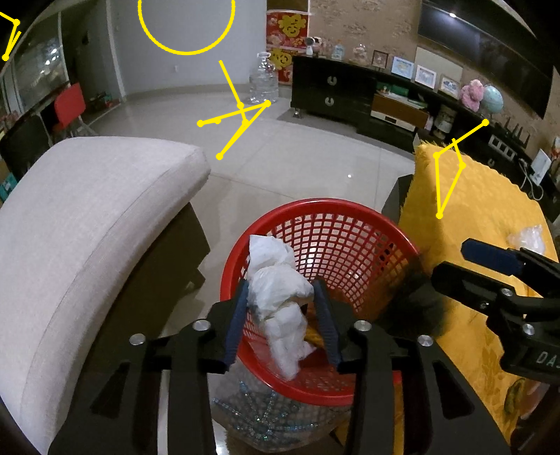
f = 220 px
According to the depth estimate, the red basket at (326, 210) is 24.2cm from the camera.
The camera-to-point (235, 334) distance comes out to 8.1cm.
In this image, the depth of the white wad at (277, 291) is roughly 11.1cm.
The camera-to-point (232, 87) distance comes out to 166.1cm.
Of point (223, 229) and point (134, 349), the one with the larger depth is point (223, 229).
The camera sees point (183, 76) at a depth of 170.1cm.
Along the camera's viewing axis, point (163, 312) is 37.8cm out.
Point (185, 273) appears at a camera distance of 42.2cm.
